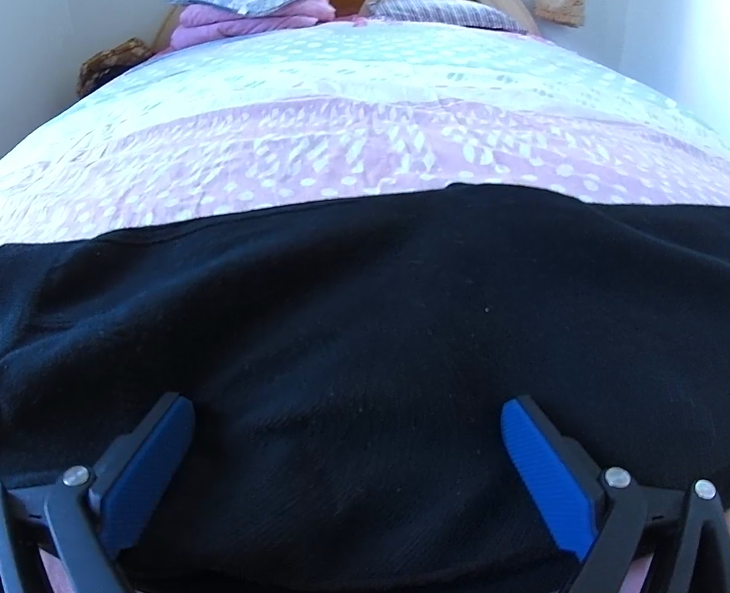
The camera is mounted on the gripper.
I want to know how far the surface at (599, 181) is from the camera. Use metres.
0.194 metres.
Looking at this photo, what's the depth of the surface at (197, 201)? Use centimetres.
20.2 centimetres.
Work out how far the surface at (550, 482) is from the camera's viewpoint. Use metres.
0.071 metres.
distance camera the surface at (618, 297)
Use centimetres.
12.5 centimetres.
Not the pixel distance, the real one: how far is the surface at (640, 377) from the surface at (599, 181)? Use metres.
0.147 metres.
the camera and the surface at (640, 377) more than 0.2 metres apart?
No.
